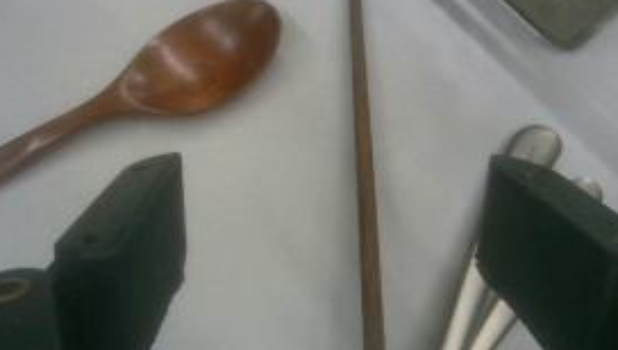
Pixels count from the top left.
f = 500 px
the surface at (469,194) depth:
193 mm.
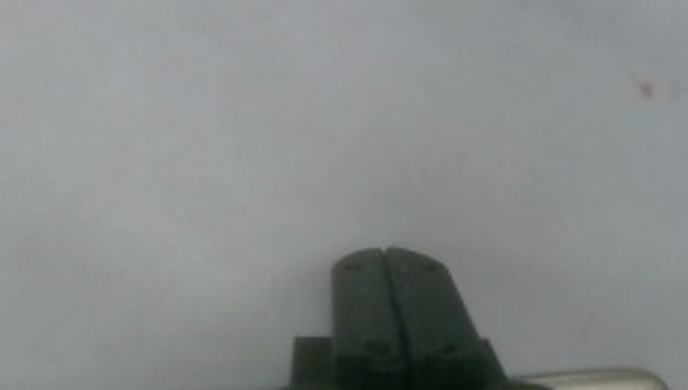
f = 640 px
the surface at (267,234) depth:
111 mm.
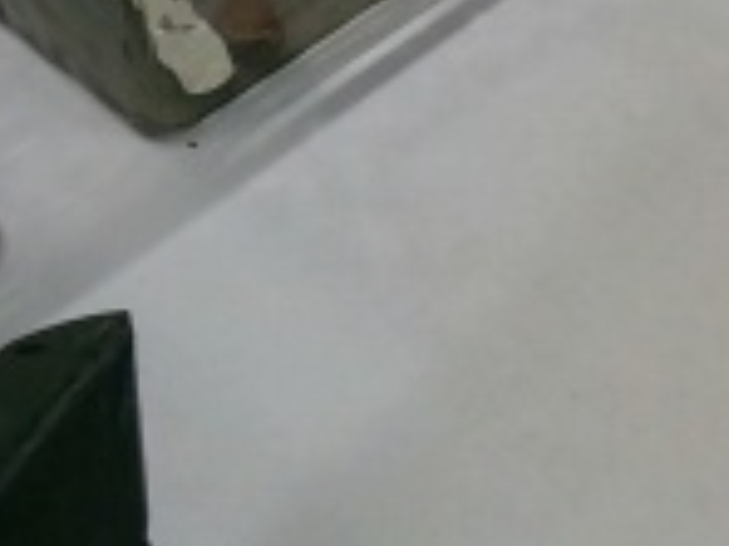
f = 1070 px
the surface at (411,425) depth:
234 mm.
